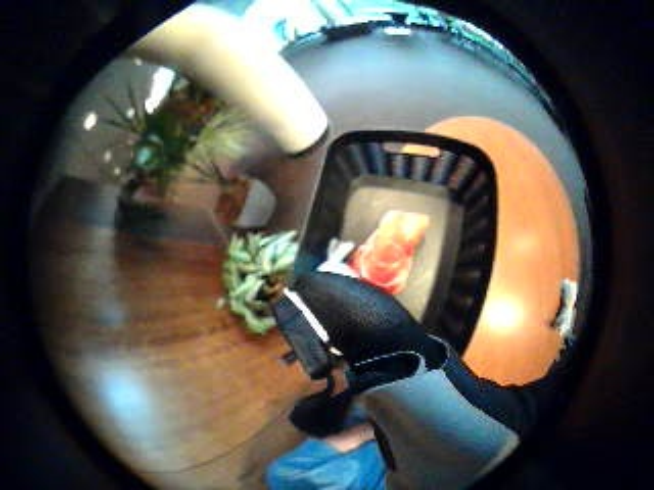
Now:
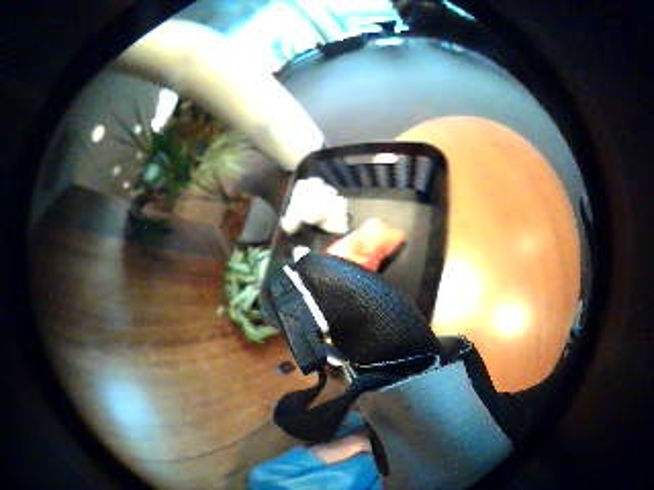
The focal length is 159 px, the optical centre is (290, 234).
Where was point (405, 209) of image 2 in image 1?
[437, 205]
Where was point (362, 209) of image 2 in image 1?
[389, 201]
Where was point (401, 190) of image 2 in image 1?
[433, 186]
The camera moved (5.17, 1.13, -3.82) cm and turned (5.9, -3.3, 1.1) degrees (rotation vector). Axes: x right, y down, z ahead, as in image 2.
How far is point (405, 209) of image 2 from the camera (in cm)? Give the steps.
Match in image 1: (437, 205)
Lens distortion: too large to triangulate
Estimated depth ~ 23.8 cm
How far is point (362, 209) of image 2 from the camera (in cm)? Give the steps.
Match in image 1: (389, 201)
Lens distortion: too large to triangulate
Estimated depth ~ 28.3 cm
